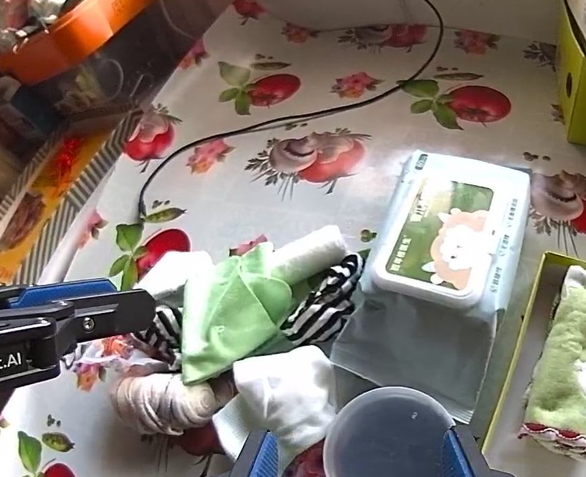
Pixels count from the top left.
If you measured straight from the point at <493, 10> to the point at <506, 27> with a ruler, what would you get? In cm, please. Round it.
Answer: 3
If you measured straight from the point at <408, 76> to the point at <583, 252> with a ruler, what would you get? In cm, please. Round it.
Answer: 29
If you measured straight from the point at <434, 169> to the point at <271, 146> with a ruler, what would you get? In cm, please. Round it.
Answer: 21
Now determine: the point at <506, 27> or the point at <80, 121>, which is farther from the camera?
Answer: point at <80, 121>
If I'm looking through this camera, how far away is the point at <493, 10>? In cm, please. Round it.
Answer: 43
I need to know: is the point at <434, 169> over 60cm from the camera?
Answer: no
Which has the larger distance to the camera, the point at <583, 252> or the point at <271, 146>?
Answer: point at <271, 146>
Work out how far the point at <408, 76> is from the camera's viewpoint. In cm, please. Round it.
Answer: 46
